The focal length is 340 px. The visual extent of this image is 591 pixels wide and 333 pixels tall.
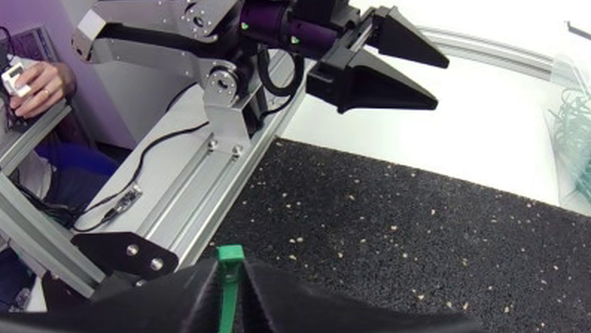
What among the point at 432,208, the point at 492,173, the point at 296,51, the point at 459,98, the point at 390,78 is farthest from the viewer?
the point at 459,98

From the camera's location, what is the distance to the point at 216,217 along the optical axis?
0.383 m

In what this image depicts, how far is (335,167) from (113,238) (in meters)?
0.286

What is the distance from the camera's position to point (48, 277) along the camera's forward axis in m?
0.312

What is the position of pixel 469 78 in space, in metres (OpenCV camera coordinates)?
(0.334, -0.164, 0.564)

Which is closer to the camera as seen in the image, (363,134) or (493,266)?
(493,266)

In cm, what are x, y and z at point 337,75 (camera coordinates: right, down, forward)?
(3.3, -6.8, 24.8)

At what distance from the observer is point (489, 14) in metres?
0.558

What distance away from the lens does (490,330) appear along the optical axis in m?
0.266

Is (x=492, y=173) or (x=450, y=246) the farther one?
(x=492, y=173)

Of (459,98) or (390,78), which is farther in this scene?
(459,98)

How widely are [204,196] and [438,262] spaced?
27.7 centimetres

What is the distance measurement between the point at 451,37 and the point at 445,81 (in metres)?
0.123

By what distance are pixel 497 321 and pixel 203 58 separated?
1.385ft

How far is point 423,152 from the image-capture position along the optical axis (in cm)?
44.7

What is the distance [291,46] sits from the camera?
1.014 feet

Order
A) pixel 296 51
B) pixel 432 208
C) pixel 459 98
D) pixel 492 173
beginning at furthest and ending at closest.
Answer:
pixel 459 98 > pixel 492 173 > pixel 432 208 > pixel 296 51

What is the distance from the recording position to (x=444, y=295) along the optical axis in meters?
0.302

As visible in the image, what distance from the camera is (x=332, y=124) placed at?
505mm

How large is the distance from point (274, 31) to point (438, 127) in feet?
0.988

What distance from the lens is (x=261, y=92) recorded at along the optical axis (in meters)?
0.445

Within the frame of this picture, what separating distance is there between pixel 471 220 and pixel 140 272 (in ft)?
1.220

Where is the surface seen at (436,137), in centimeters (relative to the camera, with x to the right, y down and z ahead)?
(20.9, -4.3, 46.6)
